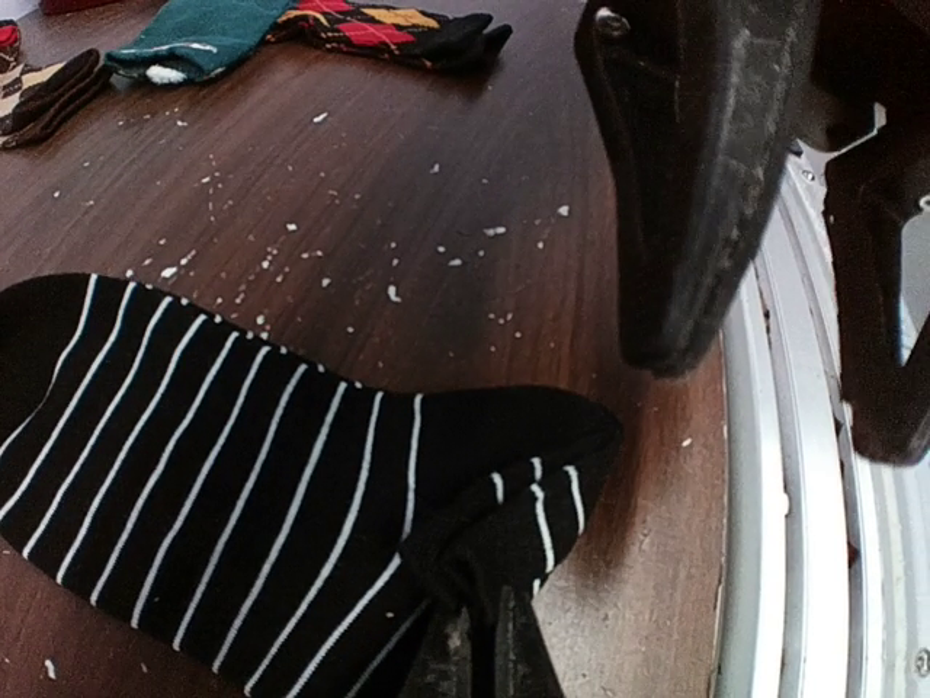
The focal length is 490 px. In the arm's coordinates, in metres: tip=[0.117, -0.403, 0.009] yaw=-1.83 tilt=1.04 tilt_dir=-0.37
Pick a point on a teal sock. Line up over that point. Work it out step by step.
Teal sock: pixel (195, 39)
Spot straight below the gripper: (477, 615)
Offset right in the image ~ -0.161 m
Offset up in the image ~ 0.244 m
Image right, in the arm's axes = (cos(yaw), sin(yaw)) = (cos(-1.83), sin(-1.83)) = (-0.256, -0.967)
Image up, in the arm's axes = (-sin(yaw), cos(yaw)) = (0.967, -0.256)
Move = offset right * image right + offset up * image up = -0.161 * (-0.256, -0.967) + 0.244 * (0.967, -0.256) = (0.277, 0.093) m
Goal = tip + move = (0.117, -0.403) + (0.277, 0.093) = (0.394, -0.310) m
Length of the move = sqrt(0.277**2 + 0.093**2) = 0.292 m
Lined up already (within 0.02 m)? 0.292 >= 0.02, so no
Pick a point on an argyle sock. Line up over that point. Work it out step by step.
Argyle sock: pixel (409, 37)
Spot straight below the gripper: (477, 615)
Offset right in the image ~ -0.044 m
Offset up in the image ~ 0.276 m
Image right, in the arm's axes = (cos(yaw), sin(yaw)) = (cos(-1.83), sin(-1.83)) = (-0.256, -0.967)
Image up, in the arm's axes = (-sin(yaw), cos(yaw)) = (0.967, -0.256)
Move = offset right * image right + offset up * image up = -0.044 * (-0.256, -0.967) + 0.276 * (0.967, -0.256) = (0.278, -0.028) m
Goal = tip + move = (0.117, -0.403) + (0.278, -0.028) = (0.395, -0.431) m
Length of the move = sqrt(0.278**2 + (-0.028)**2) = 0.279 m
Lined up already (within 0.02 m)? 0.279 >= 0.02, so no
